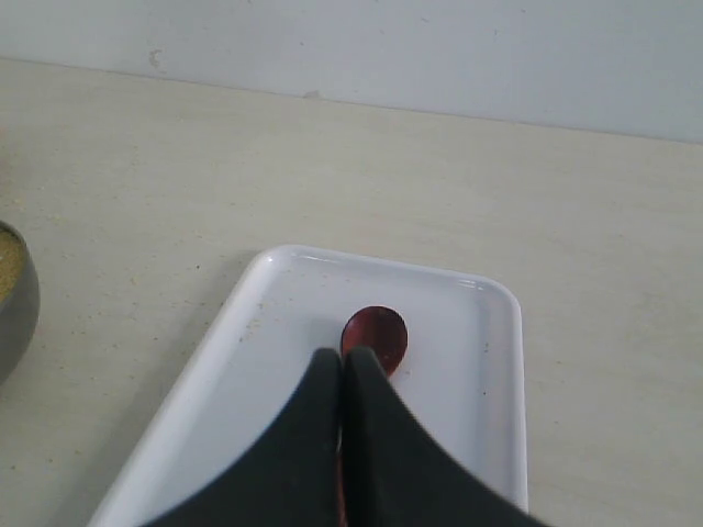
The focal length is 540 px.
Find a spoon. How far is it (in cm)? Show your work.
Position in the image: (377, 328)
Edges: (347, 323), (405, 349)
Apparent size = sqrt((405 - 347)^2 + (349 - 323)^2) = 64 px
True size ≈ 4.0 cm
Distance = focal length * true size / apparent size = 540 * 4.0 / 64 = 33.8 cm
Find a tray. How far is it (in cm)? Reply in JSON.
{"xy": [457, 379], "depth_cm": 33.4}
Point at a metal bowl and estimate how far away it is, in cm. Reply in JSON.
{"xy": [20, 304], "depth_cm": 28.8}
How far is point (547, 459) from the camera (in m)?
0.29
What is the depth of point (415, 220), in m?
0.47
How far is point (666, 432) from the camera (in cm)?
30.7
